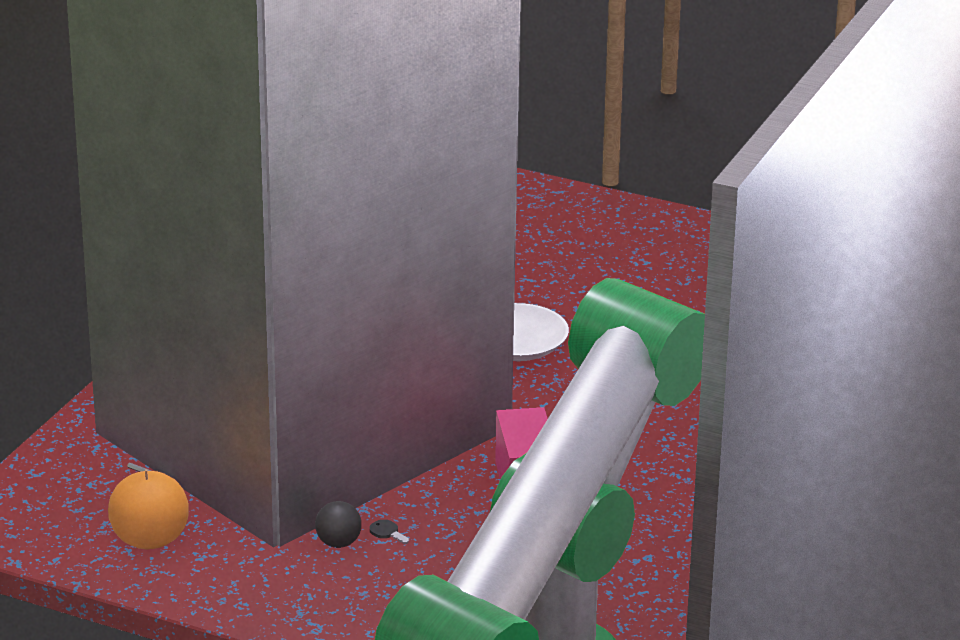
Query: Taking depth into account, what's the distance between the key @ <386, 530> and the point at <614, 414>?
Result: That's roughly 46 centimetres.
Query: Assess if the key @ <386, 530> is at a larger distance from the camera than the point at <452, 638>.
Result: Yes.
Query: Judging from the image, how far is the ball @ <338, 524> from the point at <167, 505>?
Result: The distance is about 16 centimetres.
